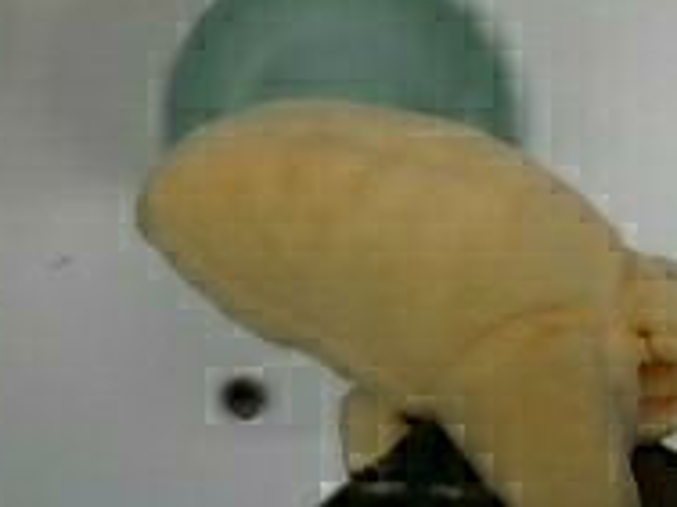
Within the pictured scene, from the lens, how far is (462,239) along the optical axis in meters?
0.17

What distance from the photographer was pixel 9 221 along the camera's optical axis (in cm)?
42.5

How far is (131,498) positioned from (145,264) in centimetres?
8.9

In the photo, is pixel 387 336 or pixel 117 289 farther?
pixel 117 289

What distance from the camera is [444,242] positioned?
169 mm

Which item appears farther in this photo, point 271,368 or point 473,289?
point 271,368

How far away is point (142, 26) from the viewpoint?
0.43 metres

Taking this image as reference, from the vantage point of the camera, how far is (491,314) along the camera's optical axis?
165 mm

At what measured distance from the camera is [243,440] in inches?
16.47

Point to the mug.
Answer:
[336, 37]

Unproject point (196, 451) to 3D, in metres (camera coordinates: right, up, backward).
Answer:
(-0.054, -0.075, -0.418)

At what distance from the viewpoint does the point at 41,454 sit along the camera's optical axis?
16.52 inches

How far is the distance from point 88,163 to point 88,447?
10.8cm

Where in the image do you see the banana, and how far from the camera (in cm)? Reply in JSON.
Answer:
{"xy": [444, 300], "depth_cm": 16.7}

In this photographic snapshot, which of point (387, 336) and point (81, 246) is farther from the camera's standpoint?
point (81, 246)

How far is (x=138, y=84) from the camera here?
0.43 m

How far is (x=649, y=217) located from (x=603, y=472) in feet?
1.02

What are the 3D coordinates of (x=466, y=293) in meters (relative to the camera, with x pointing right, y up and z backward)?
(0.019, -0.006, -0.166)

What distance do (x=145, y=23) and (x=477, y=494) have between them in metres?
0.33
